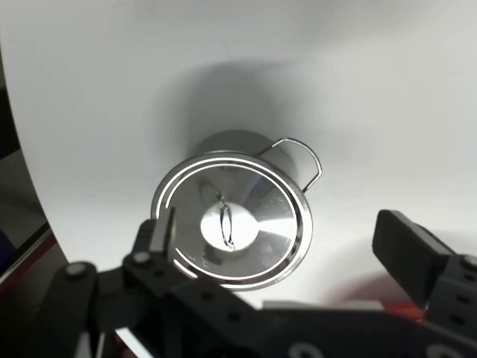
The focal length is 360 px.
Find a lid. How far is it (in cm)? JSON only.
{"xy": [238, 202], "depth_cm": 21.4}
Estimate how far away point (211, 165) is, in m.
0.210
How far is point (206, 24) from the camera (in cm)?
24.4
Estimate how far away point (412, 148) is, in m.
0.255
